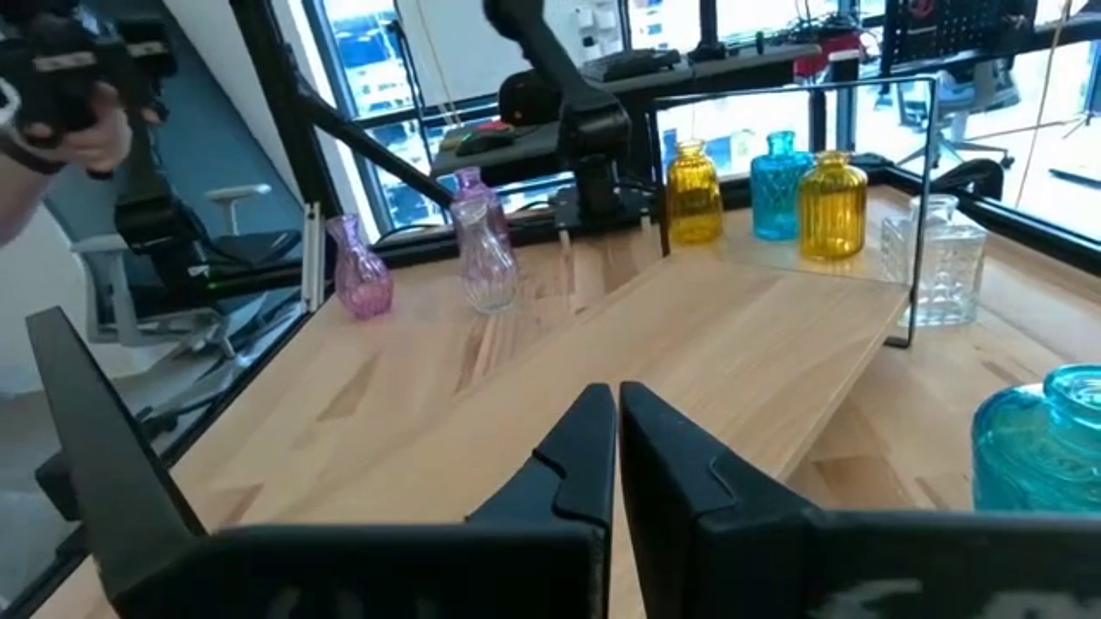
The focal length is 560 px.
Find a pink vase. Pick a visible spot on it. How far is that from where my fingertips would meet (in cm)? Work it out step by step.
Where the fingertips would meet: pixel (615, 406), depth ~ 10.9 cm
Pink vase: pixel (362, 277), depth ~ 60.7 cm
Forward = object depth - fingertip depth = 60.7 - 10.9 = 49.8 cm
Right of the fingertips ~ -22.6 cm
Down from the fingertips ~ -5.5 cm
Distance = sqrt(forward**2 + right**2 + down**2) = sqrt(49.8**2 + (-22.6)**2 + (-5.5)**2) = 55.0 cm
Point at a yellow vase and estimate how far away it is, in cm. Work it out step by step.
Location: (835, 183)
Edge pixels: (832, 152), (832, 258)
Apparent span = 258 - 152 = 106 px
Actual span ~ 10.1 cm
Distance from the camera = focal length * actual span / apparent span = 560 * 10.1 / 106 = 53.4 cm
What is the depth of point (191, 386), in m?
2.40
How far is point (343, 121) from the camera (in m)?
0.70
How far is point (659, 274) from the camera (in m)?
0.47
